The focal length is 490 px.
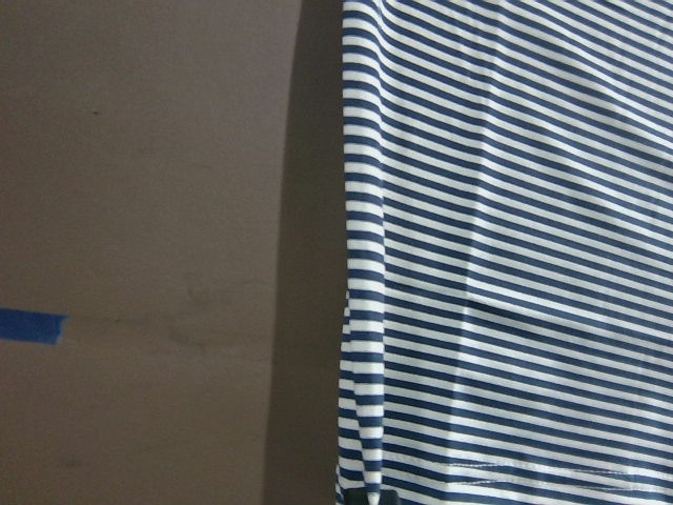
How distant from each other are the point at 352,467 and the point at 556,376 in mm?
109

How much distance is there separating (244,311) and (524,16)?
17.9 centimetres

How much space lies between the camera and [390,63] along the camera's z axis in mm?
200

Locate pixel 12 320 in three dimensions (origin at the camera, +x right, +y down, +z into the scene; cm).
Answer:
(-10.9, 2.2, 16.4)

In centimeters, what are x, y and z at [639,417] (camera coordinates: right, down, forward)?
(14.6, 7.8, 23.5)

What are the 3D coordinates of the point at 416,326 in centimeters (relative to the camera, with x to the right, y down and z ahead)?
(3.3, 2.9, 20.1)

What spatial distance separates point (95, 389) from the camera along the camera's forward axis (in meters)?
0.170

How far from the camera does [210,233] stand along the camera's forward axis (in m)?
0.181

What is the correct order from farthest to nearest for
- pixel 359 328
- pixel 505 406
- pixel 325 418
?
pixel 505 406 > pixel 325 418 > pixel 359 328

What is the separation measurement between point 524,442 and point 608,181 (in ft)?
0.419

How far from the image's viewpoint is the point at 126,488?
171 millimetres

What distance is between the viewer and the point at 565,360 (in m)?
0.224

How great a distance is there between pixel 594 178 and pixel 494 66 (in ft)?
0.235

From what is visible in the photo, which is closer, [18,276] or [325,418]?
[18,276]

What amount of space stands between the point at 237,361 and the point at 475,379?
10.1 centimetres

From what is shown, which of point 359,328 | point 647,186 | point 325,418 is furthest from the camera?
point 647,186

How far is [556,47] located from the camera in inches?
8.85

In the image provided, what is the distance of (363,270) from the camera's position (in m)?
0.166

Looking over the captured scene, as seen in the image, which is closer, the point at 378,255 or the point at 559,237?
the point at 378,255

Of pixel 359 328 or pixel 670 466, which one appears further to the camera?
pixel 670 466

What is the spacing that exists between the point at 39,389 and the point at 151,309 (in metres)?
0.045

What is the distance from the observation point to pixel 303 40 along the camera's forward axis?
0.626 ft

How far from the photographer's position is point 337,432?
191mm
